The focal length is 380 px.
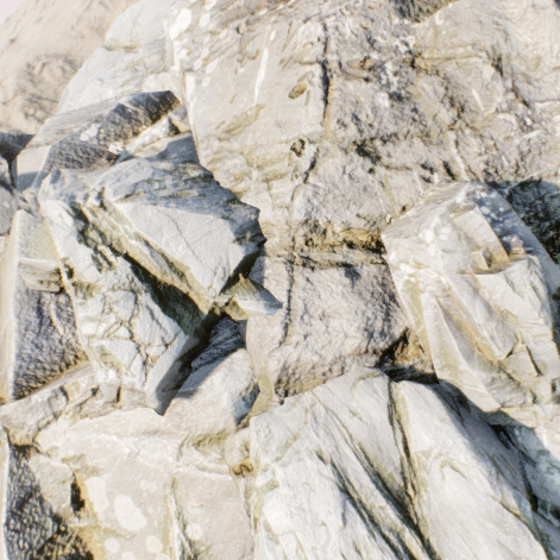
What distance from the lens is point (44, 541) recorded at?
8.39 meters

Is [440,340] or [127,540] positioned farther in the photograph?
[127,540]

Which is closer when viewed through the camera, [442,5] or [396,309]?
[396,309]

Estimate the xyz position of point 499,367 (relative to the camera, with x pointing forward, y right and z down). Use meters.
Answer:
(6.87, 3.90, 1.54)

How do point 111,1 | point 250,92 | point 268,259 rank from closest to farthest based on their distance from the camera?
point 268,259
point 250,92
point 111,1

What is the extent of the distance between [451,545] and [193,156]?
9875mm

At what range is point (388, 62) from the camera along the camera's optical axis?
339 inches

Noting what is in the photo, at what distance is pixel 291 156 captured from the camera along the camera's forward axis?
28.1ft

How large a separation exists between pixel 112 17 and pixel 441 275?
36223 mm

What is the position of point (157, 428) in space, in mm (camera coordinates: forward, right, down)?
(8487, -2668, 3208)

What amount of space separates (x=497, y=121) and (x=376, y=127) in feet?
8.42

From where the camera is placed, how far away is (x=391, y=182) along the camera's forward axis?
8.13 meters

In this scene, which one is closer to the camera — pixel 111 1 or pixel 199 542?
pixel 199 542

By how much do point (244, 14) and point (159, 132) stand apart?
13.5 feet

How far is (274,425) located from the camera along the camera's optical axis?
305 inches

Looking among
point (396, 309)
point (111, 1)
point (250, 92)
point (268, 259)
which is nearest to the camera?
point (396, 309)

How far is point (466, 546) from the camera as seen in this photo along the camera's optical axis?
6.20 metres

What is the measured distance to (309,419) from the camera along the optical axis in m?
7.60

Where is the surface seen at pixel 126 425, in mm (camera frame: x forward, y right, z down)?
(8599, -3389, 3174)

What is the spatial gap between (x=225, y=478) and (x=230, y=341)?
2.77m

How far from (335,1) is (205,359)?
9.24 metres

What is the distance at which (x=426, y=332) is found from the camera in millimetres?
7569

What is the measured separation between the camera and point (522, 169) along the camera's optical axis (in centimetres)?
799
